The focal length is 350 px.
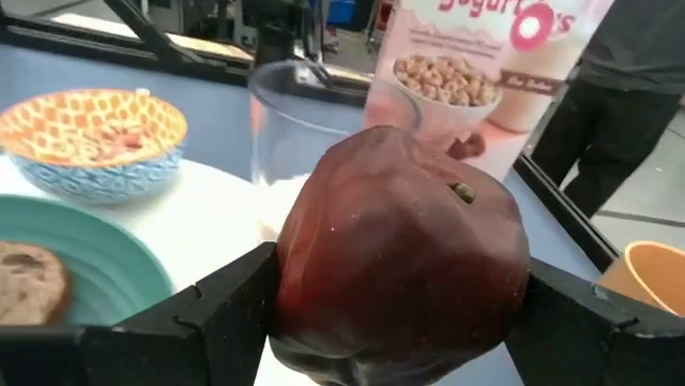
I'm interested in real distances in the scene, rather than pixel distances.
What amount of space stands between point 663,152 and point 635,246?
4.36 m

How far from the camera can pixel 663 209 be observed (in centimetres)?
244.0

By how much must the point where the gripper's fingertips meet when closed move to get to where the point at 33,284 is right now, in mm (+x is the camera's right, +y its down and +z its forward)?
(-170, 27, 67)

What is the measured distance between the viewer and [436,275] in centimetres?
7.1

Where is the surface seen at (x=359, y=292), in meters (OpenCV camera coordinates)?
(0.003, 0.020, 0.072)

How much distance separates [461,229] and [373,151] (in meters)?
0.03

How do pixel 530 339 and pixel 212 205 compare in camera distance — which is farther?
pixel 212 205

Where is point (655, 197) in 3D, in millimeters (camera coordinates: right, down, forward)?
(2323, 20, 2560)

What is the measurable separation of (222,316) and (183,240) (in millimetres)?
213

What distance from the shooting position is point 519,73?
35.9 cm

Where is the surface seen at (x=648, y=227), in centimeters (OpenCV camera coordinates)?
(193.2, 20.8, 218.1)

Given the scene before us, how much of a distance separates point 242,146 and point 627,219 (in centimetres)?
268.1

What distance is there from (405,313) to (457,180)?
1.31 inches

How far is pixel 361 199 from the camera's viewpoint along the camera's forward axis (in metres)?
0.07

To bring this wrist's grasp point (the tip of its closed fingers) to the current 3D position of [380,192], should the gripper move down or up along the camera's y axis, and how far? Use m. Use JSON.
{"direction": "up", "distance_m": 0.019}

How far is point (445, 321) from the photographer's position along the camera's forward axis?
2.92 inches

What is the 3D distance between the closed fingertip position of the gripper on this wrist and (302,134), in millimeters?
64

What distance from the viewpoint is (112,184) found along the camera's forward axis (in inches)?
9.10

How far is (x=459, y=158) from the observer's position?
425 millimetres

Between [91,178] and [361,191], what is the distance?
0.22 meters

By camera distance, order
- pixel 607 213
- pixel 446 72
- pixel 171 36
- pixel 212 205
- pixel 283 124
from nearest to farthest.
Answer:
1. pixel 283 124
2. pixel 212 205
3. pixel 446 72
4. pixel 171 36
5. pixel 607 213

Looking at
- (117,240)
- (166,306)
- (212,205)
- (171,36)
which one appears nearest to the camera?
(166,306)

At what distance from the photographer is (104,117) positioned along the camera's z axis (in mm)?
294

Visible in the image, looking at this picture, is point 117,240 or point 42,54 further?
point 42,54

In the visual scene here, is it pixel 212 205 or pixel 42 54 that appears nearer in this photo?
pixel 212 205

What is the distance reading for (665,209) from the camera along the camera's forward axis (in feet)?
8.02

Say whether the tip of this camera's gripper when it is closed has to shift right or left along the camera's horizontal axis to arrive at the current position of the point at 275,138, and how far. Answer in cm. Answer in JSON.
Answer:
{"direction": "left", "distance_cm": 4.1}
